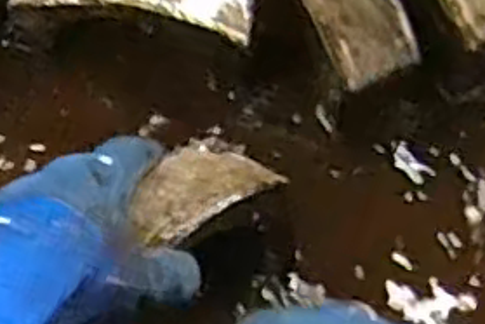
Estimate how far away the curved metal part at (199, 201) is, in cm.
56.5
